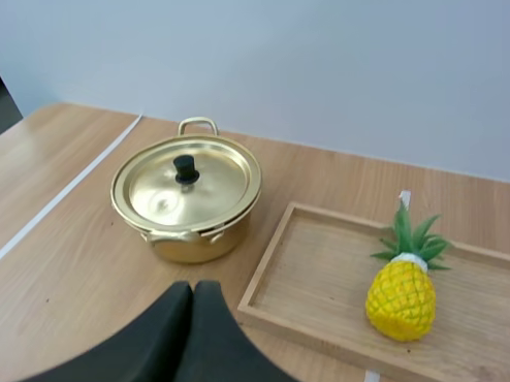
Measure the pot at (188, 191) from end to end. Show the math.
Actual span ≈ 16.7 cm
Endpoints: (148, 147), (241, 240)
Span in pixels = √((241 − 148)² + (240 − 147)²) = 132 px
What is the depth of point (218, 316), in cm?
9.4
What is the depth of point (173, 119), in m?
0.69
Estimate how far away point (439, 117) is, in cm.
49.9
